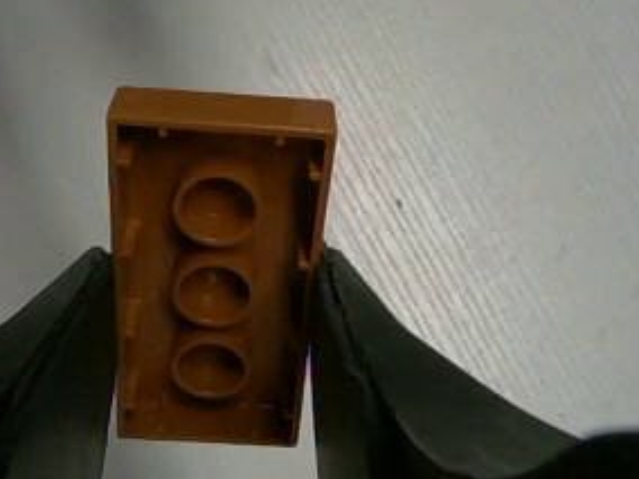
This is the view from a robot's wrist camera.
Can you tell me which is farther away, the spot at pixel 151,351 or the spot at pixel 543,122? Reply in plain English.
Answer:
Of the pair the spot at pixel 151,351 and the spot at pixel 543,122, the one farther out is the spot at pixel 543,122.
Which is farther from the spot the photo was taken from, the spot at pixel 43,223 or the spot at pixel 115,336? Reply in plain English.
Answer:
Out of the spot at pixel 43,223 and the spot at pixel 115,336, the one further from the camera is the spot at pixel 43,223.
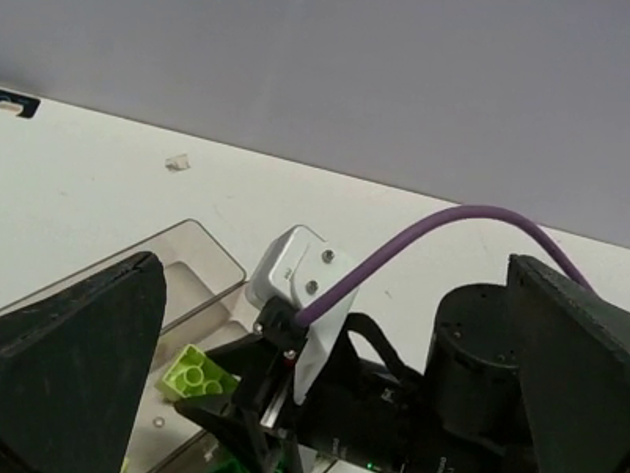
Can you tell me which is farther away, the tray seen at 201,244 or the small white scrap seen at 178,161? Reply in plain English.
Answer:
Of the pair the tray seen at 201,244 and the small white scrap seen at 178,161, the one farther out is the small white scrap.
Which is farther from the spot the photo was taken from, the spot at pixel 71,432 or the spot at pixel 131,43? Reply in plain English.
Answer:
Out of the spot at pixel 71,432 and the spot at pixel 131,43, the one further from the camera is the spot at pixel 131,43.
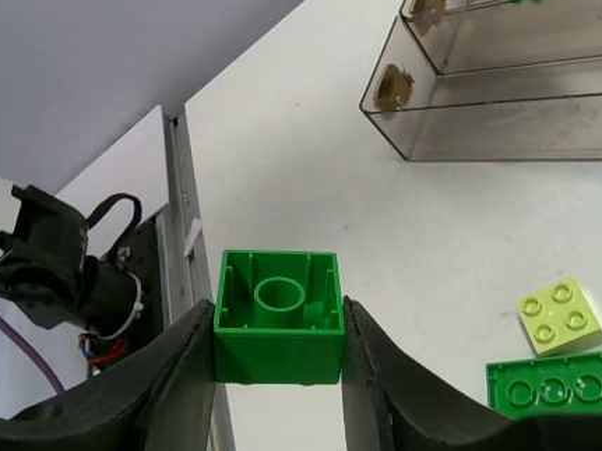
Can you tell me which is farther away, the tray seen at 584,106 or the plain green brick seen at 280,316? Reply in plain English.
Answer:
Of the pair the tray seen at 584,106 and the plain green brick seen at 280,316, the one farther out is the tray.
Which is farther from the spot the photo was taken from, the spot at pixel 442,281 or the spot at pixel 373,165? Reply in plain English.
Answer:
Out of the spot at pixel 442,281 and the spot at pixel 373,165, the one further from the camera is the spot at pixel 373,165.
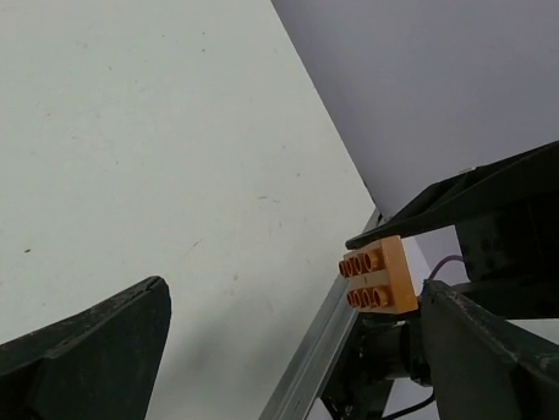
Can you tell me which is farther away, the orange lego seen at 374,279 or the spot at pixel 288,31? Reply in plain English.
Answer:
Of the pair the orange lego seen at 374,279 and the spot at pixel 288,31, the one farther out is the spot at pixel 288,31.
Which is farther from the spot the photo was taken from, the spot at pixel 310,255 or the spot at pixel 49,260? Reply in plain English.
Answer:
Out of the spot at pixel 310,255 and the spot at pixel 49,260, the one further from the camera is the spot at pixel 310,255.
